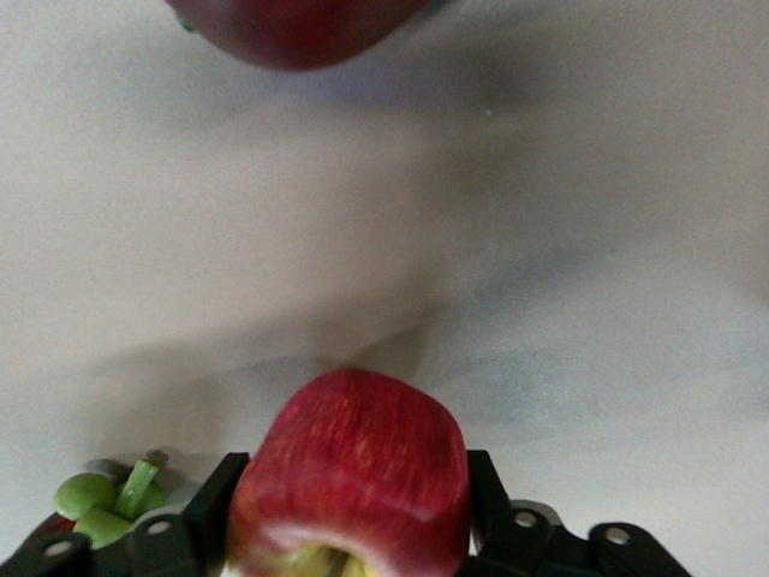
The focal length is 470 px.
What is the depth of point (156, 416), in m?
0.184
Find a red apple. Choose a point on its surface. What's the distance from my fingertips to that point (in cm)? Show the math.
Where the fingertips would meet: at (359, 469), depth ≈ 16.4 cm
Red apple: at (356, 486), depth ≈ 11.1 cm
Ahead = object depth − fingertip depth = 11.1 − 16.4 = -5.3 cm
Right of the fingertips ≈ 0.3 cm
Down from the fingertips ≈ -1.6 cm
Distance = √(ahead² + right² + down²) = √((-5.3)² + 0.3² + (-1.6)²) = 5.5 cm
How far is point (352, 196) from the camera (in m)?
0.131
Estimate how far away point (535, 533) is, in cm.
10.5
